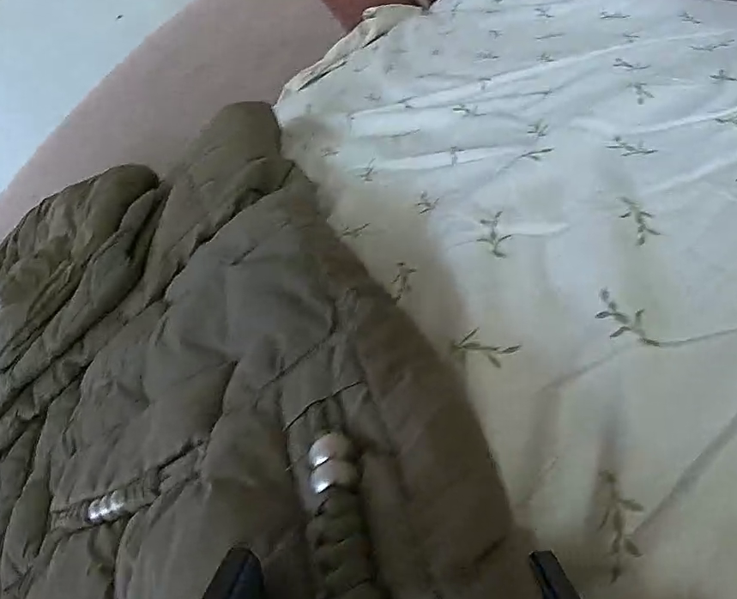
Point x=346, y=531 has a depth from the camera of 11 cm.
The actual distance between point x=598, y=358 and point x=346, y=531 is close to 8 cm.
Point x=451, y=72 is at a depth of 39 cm.
